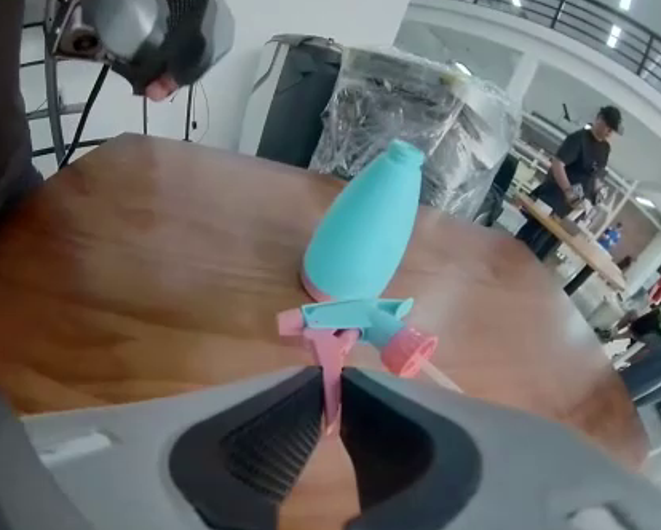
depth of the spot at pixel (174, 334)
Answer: 6.0 in.
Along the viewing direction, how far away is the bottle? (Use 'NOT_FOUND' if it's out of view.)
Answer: Roughly 6.3 in.
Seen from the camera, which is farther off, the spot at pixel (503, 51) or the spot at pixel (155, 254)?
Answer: The spot at pixel (503, 51), I'd say.
